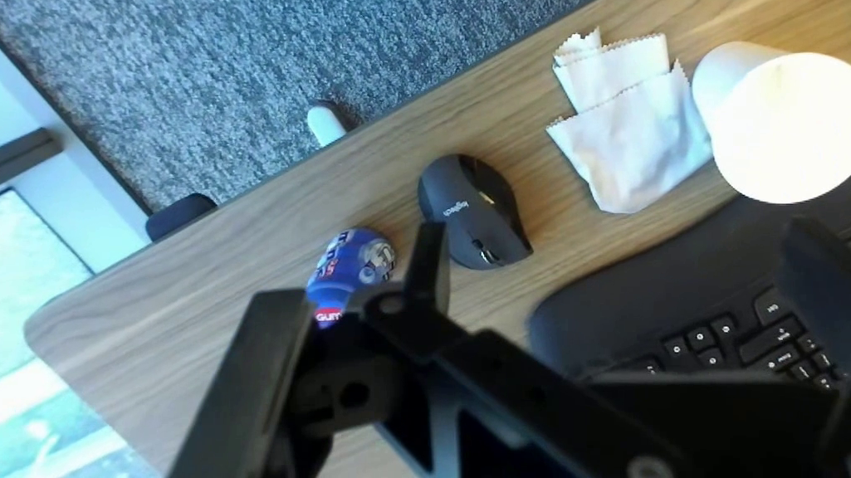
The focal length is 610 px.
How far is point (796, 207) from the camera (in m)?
0.447
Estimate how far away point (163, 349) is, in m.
0.550
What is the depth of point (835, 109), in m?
0.330
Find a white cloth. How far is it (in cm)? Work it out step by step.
Pixel: (634, 139)
Endpoints: (573, 36), (675, 185)
Apparent span = √((675 - 573)² + (185 - 36)²) = 181 px
Physical span ≈ 13.7 cm
Distance = focal length × physical span / apparent span = 610 × 13.7 / 181 = 46.2 cm
